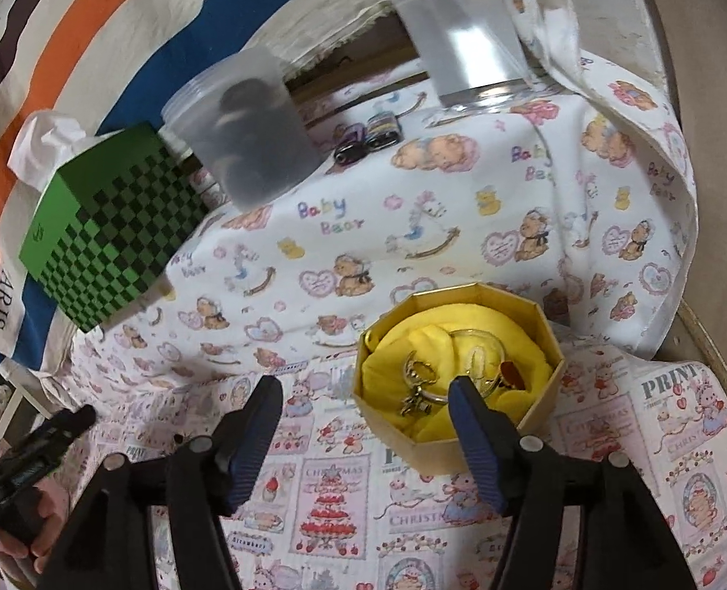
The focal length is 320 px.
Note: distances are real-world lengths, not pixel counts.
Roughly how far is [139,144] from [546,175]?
33.7cm

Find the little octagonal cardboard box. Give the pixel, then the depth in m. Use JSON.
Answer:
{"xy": [535, 415], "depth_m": 0.134}

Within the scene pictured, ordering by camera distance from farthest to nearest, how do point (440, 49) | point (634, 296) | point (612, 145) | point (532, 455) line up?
point (634, 296), point (440, 49), point (612, 145), point (532, 455)

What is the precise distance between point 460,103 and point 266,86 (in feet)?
0.421

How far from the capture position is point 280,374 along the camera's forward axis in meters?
0.285

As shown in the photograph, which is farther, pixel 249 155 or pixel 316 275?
pixel 316 275

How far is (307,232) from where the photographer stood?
0.197 metres

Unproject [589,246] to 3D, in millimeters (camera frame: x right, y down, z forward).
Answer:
(141, -31, 162)

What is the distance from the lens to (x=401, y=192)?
0.173 meters

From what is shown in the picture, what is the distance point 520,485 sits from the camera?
0.200 ft

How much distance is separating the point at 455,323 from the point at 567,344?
0.082 metres

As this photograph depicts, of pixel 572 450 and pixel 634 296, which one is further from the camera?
pixel 634 296

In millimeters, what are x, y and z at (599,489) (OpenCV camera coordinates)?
(60, 49, 53)

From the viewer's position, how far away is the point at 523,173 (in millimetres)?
161

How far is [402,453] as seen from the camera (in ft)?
0.521

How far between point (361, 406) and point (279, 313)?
117 mm

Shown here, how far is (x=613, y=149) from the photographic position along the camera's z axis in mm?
134

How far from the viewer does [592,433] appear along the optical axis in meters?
0.138
